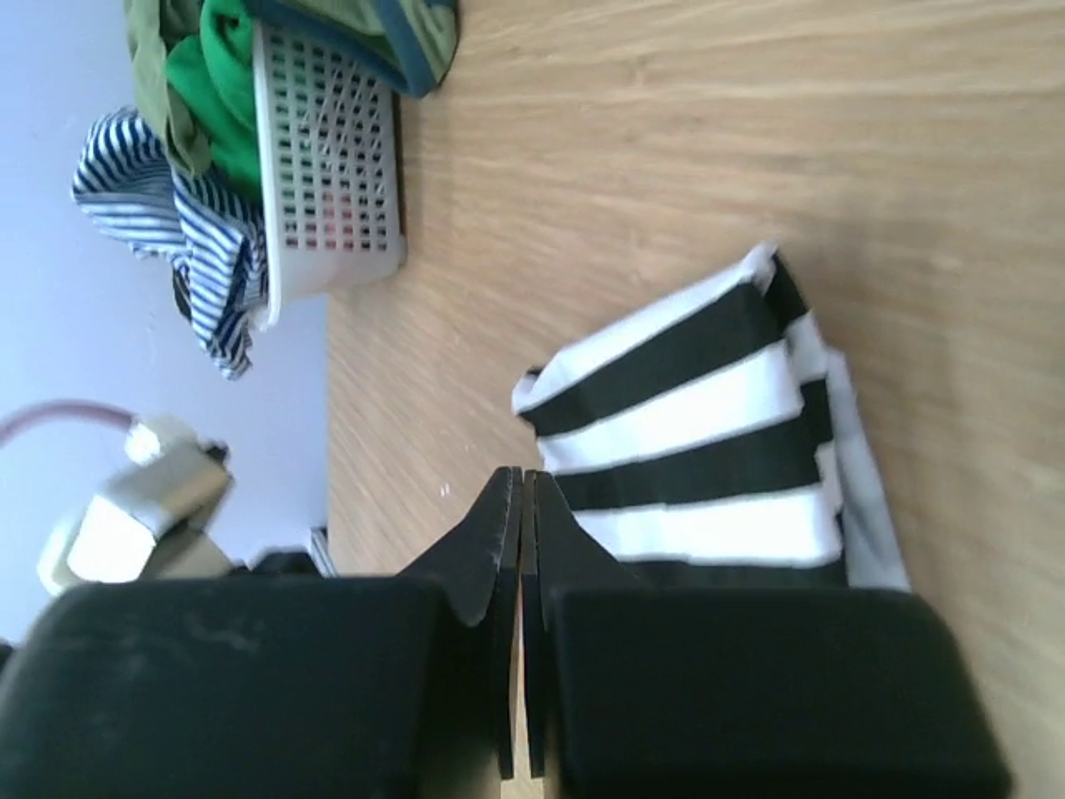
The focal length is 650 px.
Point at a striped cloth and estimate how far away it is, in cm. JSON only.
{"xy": [187, 220], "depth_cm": 44.6}
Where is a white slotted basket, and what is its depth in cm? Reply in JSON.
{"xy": [323, 115], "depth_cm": 42.9}
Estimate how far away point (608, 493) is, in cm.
27.0
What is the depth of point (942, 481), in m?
0.17
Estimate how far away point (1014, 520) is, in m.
0.16
